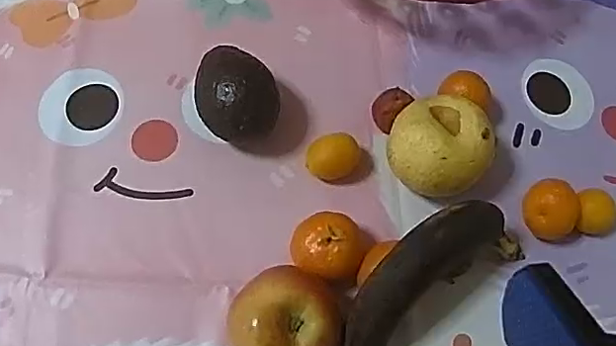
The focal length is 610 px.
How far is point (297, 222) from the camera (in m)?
0.399
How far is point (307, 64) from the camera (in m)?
0.468
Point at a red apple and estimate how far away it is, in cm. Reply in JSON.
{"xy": [285, 321], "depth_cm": 31.2}
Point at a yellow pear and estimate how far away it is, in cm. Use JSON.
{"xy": [440, 145], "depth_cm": 35.9}
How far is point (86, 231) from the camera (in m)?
0.400
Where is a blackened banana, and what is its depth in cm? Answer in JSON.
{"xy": [418, 282], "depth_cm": 31.7}
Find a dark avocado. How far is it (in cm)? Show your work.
Position in the image: (235, 91)
Opposite edges: (236, 47), (236, 144)
Size in the image = 144 - 47 = 97 px
Physical size ~ 6.6 cm
Depth = focal length * physical size / size in the image = 610 * 6.6 / 97 = 41.5 cm
